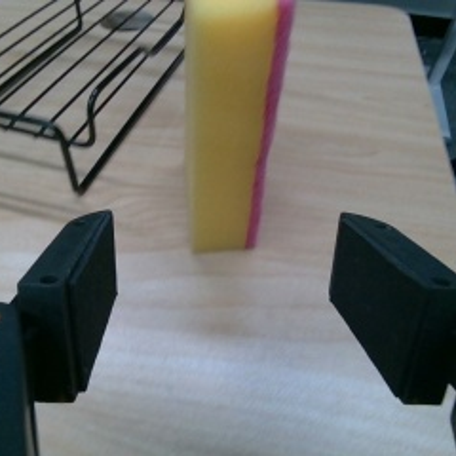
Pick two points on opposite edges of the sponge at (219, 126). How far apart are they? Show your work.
Real size ~ 3.1 cm
Endpoints: (187, 126), (274, 126)
Size in the image = 274 - 187 = 87 px
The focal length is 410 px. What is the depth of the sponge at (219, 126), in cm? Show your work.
Distance = focal length * real size / size in the image = 410 * 3.1 / 87 = 14.6 cm
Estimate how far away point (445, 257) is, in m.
0.193
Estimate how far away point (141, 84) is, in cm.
29.8
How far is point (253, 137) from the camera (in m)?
0.147
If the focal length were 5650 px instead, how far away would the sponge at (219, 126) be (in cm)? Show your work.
Distance = focal length * real size / size in the image = 5650 * 3.1 / 87 = 201.3 cm
